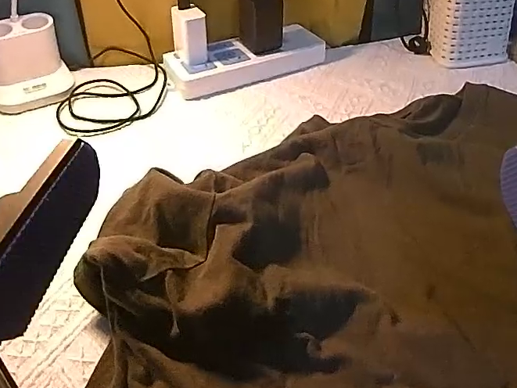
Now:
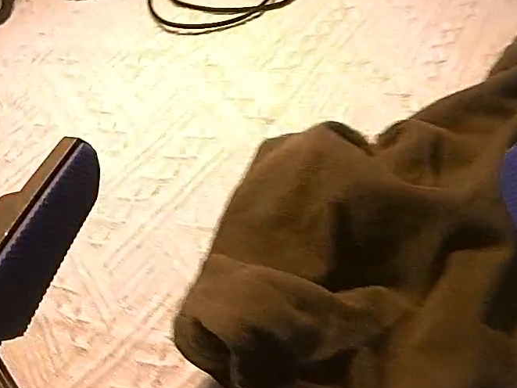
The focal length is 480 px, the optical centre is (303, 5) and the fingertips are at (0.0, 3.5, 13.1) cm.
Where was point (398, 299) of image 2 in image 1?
[193, 254]
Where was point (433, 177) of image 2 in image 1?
[214, 191]
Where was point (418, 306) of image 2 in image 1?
[203, 257]
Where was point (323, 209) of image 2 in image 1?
[150, 208]
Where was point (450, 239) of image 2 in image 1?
[214, 217]
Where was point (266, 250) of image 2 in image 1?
[122, 232]
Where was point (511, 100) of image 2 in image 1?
[285, 161]
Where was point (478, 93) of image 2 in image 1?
[260, 158]
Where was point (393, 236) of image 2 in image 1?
[187, 220]
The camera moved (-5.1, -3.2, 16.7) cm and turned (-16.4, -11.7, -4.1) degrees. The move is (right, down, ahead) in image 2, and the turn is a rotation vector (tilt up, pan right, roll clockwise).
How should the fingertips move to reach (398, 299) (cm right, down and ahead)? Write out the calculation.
Match in image 1: (193, 254)
Lens distortion: significant, but it mostly cancels in the depth
Corrected for the turn = (193, 254) rotated by (16.4, 11.7, 4.1) degrees = (288, 90)
Parallax in y = 90 - 299 = -209 px
Pixels from centre = 90 - 5 = 85 px
Depth = (focal length * move down - pixels from centre * move ahead) / parallax = (480 * (-3.2) - 85 * 16.7) / (-209) = (-1536 - 1419.5) / (-209) = -2955.5 / (-209) = 14.1 cm
Right of the camera: about 3.3 cm
Down from the camera: about 10.2 cm
Offset = (right, down, depth) - fingertips = (3.3, 10.2, 14.1) - (0.0, 3.5, 13.1) = (3.3, 6.7, 1.0) cm
Would closing now pinch that exact spot? no
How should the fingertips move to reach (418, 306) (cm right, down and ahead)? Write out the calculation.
Match in image 1: (203, 257)
Lens distortion: significant, but it mostly cancels in the depth
Corrected for the turn = (203, 257) rotated by (16.4, 11.7, 4.1) degrees = (297, 94)
Parallax in y = 94 - 306 = -212 px
Pixels from centre = 94 - 5 = 89 px
Depth = (focal length * move down - pixels from centre * move ahead) / parallax = (480 * (-3.2) - 89 * 16.7) / (-212) = (-1536 - 1486.3) / (-212) = -3022.3 / (-212) = 14.3 cm
Right of the camera: about 4.1 cm
Down from the camera: about 10.7 cm
Offset = (right, down, depth) - fingertips = (4.1, 10.7, 14.3) - (0.0, 3.5, 13.1) = (4.1, 7.2, 1.2) cm
Would closing now pinch that exact spot? no
